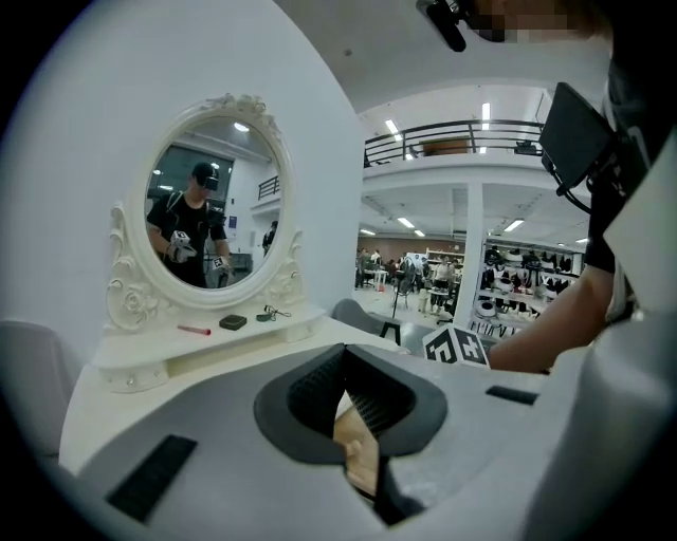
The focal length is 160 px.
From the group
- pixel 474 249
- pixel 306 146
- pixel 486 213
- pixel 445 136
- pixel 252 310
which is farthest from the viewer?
pixel 486 213

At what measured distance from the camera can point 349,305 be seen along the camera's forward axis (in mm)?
1040

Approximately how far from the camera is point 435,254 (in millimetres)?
4704

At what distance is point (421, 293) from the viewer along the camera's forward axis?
372.8cm

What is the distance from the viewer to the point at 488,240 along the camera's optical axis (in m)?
1.981

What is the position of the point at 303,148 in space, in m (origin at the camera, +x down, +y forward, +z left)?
(-0.504, 0.581, 0.162)

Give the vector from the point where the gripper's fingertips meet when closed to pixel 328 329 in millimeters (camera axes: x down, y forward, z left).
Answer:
(226, 567, 63)

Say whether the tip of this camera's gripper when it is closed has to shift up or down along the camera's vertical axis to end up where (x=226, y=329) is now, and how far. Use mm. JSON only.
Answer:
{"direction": "down", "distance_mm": 131}

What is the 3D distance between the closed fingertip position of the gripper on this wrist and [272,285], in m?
0.534

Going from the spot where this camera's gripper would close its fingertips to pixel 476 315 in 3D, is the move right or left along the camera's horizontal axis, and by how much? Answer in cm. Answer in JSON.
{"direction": "right", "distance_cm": 207.3}

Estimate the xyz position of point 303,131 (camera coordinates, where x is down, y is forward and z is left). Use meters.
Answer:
(-0.585, 0.560, 0.164)

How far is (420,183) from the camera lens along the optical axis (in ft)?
7.732

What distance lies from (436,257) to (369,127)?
15.254 feet

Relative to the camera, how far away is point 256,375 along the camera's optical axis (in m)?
0.063

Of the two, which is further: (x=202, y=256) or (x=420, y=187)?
(x=420, y=187)

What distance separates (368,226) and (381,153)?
235.1 cm

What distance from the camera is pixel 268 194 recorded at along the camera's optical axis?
1.809ft

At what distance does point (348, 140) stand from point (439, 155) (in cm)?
219.9

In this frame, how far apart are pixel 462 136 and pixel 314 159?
10.109 ft

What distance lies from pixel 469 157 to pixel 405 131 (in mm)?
1457

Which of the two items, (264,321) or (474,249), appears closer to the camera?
(264,321)

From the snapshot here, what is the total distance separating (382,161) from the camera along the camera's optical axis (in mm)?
2976

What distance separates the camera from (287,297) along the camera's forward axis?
628 mm

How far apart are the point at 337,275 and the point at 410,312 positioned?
3.381m

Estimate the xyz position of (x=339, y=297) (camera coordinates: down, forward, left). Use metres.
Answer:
(0.195, 0.981, 0.012)

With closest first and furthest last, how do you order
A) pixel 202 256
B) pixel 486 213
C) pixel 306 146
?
pixel 202 256, pixel 306 146, pixel 486 213

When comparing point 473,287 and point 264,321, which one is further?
point 473,287
